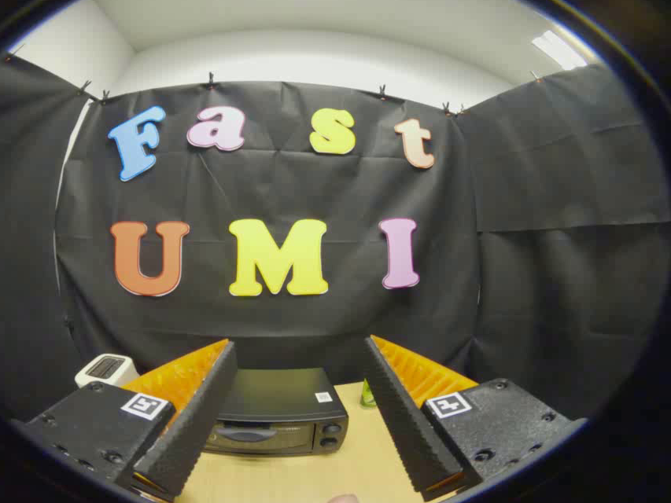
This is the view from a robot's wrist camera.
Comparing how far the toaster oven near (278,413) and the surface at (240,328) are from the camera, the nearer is the toaster oven near (278,413).
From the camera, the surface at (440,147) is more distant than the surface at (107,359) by 71.7 cm.
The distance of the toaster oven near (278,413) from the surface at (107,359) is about 53.4 cm.
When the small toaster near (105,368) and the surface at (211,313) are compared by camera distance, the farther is the surface at (211,313).
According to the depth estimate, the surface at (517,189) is 89.9 cm from the camera.
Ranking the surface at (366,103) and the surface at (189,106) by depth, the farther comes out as the surface at (366,103).
